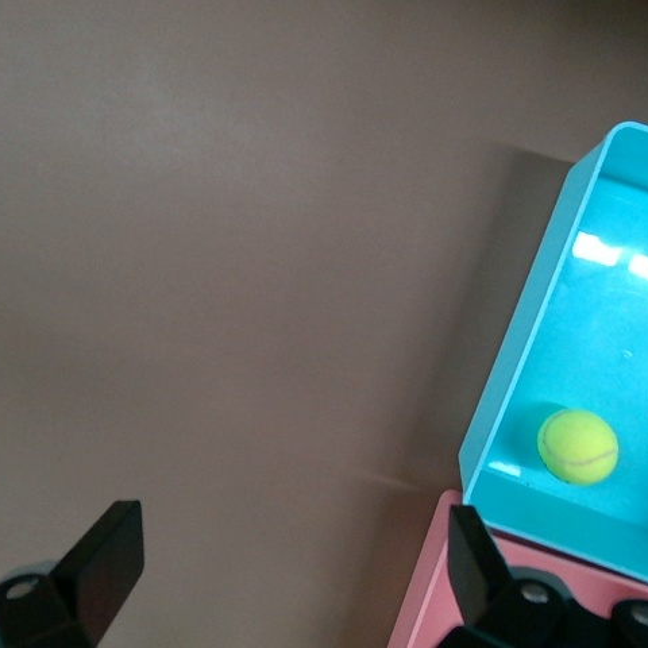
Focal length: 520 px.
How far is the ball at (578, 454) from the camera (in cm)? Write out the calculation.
Physical size ≈ 6.3 cm
Endpoints: (578, 409), (578, 483)
Size in the image = 483 − 409 = 74 px
Depth = focal length × physical size / size in the image = 520 × 6.3 / 74 = 44.3 cm
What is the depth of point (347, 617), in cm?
53.2
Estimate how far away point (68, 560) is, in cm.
11.7
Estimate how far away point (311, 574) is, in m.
0.529
